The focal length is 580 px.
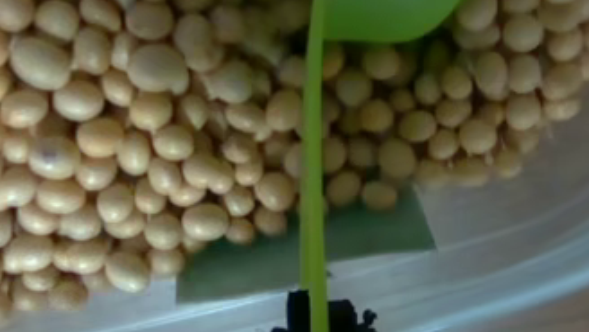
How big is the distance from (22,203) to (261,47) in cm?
4.7

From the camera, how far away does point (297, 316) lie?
8.9 cm

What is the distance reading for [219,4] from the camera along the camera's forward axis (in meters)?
0.088

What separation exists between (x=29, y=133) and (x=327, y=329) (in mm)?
55

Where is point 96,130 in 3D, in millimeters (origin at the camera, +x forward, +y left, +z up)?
(92, 31, 6)

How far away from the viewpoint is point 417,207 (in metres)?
0.106

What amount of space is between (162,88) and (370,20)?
3.4 cm

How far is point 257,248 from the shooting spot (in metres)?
0.108

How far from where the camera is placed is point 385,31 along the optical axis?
8.9cm

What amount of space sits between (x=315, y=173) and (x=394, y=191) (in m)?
0.020

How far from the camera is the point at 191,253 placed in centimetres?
10.8

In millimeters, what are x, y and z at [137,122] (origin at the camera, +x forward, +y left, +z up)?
(93, 25, 7)

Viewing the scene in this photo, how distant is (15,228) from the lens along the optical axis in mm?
102

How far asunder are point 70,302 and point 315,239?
0.154 ft

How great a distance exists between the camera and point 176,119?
0.095m

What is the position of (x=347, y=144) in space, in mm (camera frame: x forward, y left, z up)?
(105, -10, 4)

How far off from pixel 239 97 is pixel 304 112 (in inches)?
0.42

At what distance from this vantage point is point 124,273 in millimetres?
103
